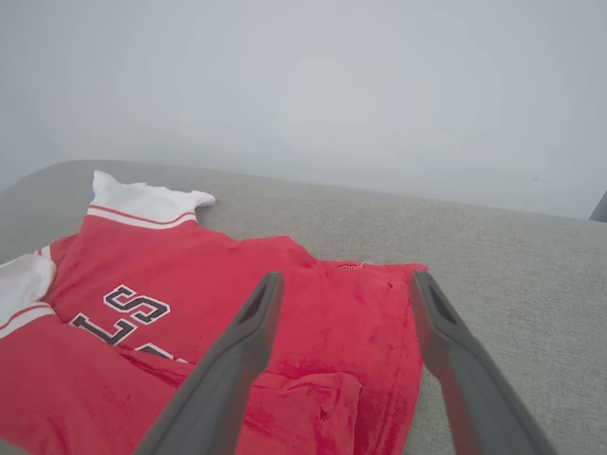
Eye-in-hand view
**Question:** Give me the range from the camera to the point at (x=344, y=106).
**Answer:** The distance between the lens and the point at (x=344, y=106) is 502 millimeters.

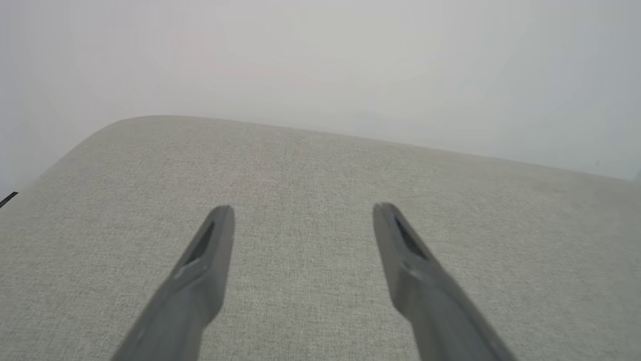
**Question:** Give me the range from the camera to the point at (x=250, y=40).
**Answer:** The distance between the lens and the point at (x=250, y=40) is 575 millimeters.

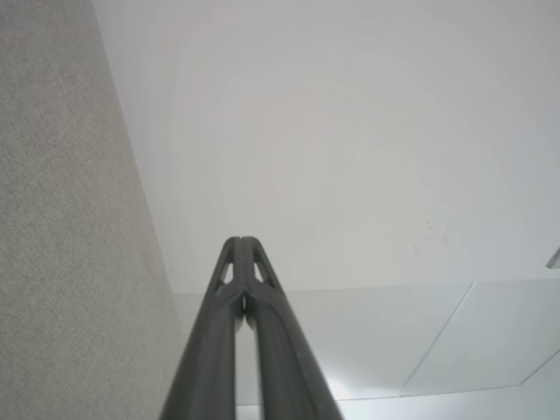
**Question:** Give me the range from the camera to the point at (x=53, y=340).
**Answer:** The distance between the lens and the point at (x=53, y=340) is 190 millimeters.

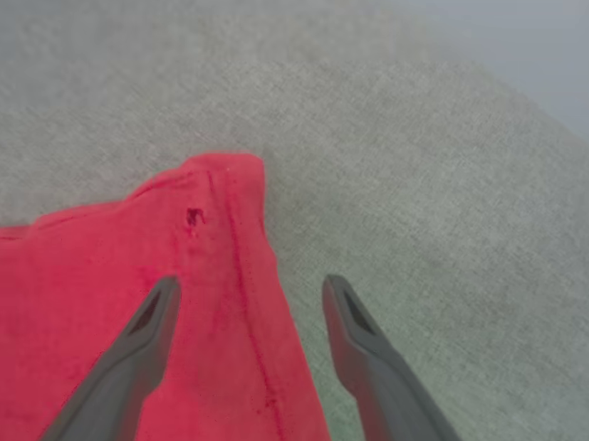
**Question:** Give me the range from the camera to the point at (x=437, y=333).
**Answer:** The distance between the lens and the point at (x=437, y=333) is 171 millimeters.

